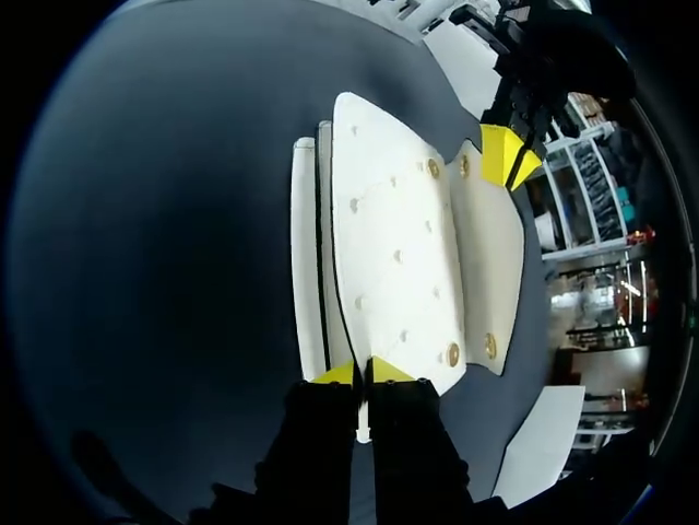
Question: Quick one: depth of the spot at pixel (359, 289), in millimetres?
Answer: The spot at pixel (359, 289) sits about 114 mm away.

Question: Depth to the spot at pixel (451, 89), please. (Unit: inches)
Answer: I'd estimate 14.9 in.

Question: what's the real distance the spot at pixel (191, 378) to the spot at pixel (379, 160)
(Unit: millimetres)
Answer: About 176 mm apart.

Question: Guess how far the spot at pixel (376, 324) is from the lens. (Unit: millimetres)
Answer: About 119 mm from the camera.

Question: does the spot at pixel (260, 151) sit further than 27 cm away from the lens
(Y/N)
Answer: N.

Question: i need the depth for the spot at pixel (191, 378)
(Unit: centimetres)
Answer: The camera is 9.7 cm from the spot at pixel (191, 378).

